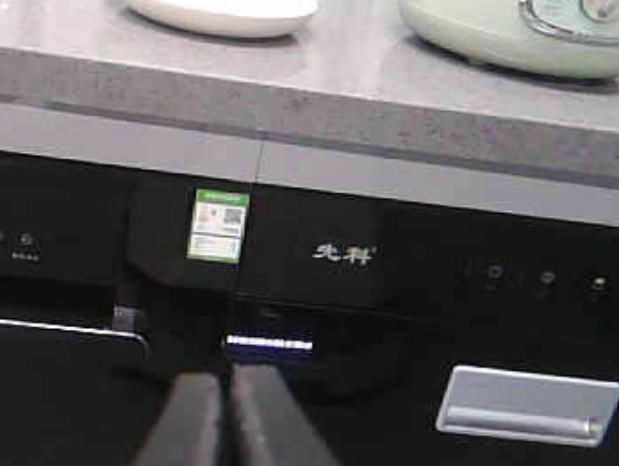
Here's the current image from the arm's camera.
Relative to pixel (11, 166), pixel (97, 400) is further back by 10.7 cm.
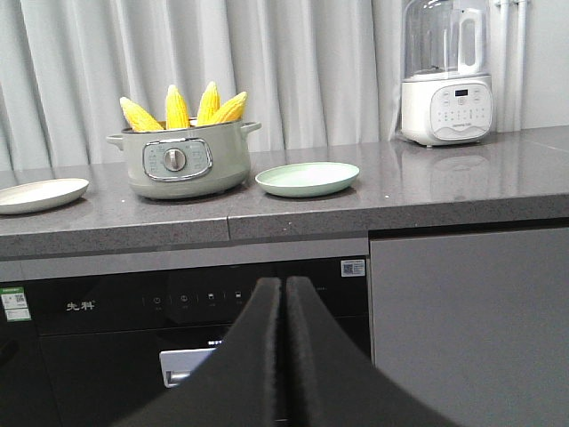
Relative to pixel (548, 334), the white blender at (444, 75) is further back by 33.3 cm.
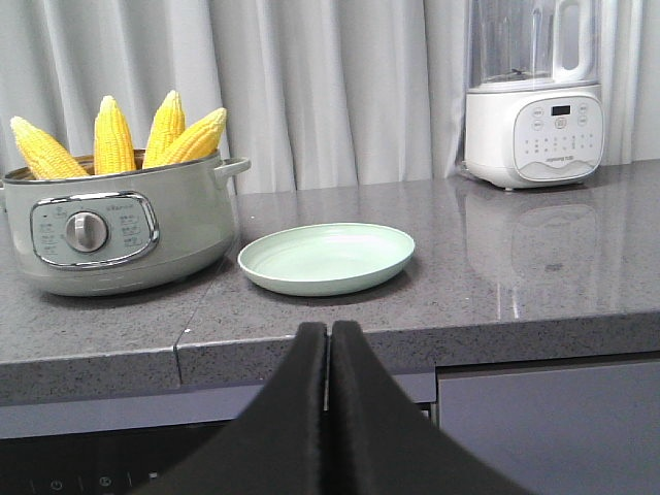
Relative to the pot at (113, 232), the mint green plate at (328, 256) is further back by 10.6 cm.
